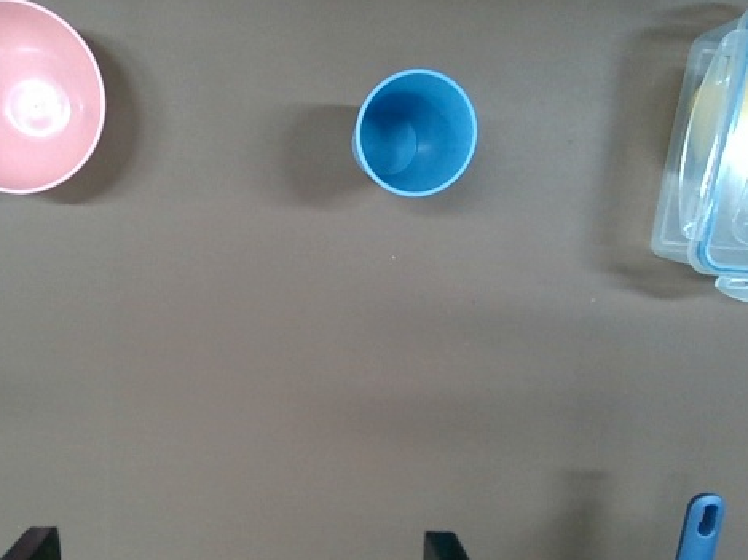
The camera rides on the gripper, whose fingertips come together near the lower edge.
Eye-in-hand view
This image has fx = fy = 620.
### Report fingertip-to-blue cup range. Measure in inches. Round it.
17

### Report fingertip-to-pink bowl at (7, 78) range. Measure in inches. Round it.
18

